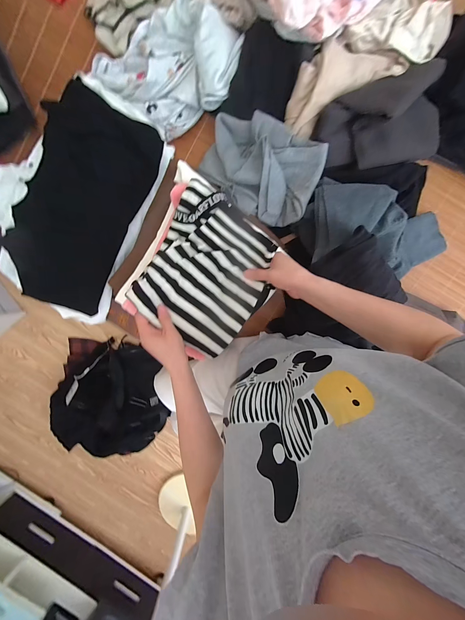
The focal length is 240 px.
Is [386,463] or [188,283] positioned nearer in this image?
[386,463]

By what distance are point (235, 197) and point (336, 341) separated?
37.7 centimetres

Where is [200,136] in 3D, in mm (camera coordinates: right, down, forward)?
(-78, -423, 587)

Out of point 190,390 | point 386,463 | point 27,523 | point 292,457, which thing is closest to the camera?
point 386,463

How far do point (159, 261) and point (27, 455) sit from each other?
1400mm

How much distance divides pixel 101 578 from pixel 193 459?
1.23 m

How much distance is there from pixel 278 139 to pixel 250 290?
31.9 centimetres

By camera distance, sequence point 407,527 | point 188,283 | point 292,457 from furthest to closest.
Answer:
point 188,283
point 292,457
point 407,527

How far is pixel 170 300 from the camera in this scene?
461 millimetres

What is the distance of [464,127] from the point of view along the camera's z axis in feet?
1.55

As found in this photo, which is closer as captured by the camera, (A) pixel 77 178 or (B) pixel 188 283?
(B) pixel 188 283

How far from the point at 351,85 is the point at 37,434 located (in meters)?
1.76

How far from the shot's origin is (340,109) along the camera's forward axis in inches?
17.87

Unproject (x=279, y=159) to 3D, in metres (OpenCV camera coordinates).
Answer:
(0.101, -0.325, 0.519)

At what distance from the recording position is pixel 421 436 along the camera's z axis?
18.5cm

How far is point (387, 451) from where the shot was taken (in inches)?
7.54

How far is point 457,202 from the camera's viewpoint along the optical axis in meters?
0.55

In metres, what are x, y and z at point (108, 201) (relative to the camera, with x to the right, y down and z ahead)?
(-0.287, -0.252, 0.556)

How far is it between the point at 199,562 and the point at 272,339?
385 millimetres

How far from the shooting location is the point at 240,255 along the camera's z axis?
0.47 m

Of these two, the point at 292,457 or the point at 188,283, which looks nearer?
the point at 292,457

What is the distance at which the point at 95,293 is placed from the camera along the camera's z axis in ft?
1.97

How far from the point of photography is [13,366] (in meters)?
1.14
